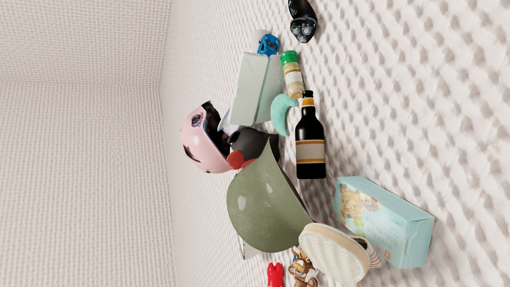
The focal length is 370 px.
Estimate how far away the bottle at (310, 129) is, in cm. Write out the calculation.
Opposite edges: (307, 90), (311, 179)
Actual size: about 18.4 cm
Apparent size = sqrt((311 - 307)^2 + (179 - 90)^2) = 89 px
Depth = focal length * actual size / apparent size = 370 * 18.4 / 89 = 76.5 cm
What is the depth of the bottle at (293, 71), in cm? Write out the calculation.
Opposite edges: (288, 50), (297, 99)
Actual size: about 11.4 cm
Apparent size = sqrt((297 - 288)^2 + (99 - 50)^2) = 50 px
Depth = focal length * actual size / apparent size = 370 * 11.4 / 50 = 84.4 cm
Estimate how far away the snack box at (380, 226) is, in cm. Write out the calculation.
Opposite edges: (334, 197), (428, 249)
Actual size: about 16.7 cm
Apparent size = sqrt((428 - 334)^2 + (249 - 197)^2) = 107 px
Depth = focal length * actual size / apparent size = 370 * 16.7 / 107 = 57.7 cm
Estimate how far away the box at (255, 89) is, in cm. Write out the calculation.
Opposite edges: (264, 54), (249, 126)
Actual size: about 18.3 cm
Apparent size = sqrt((264 - 249)^2 + (126 - 54)^2) = 74 px
Depth = focal length * actual size / apparent size = 370 * 18.3 / 74 = 91.5 cm
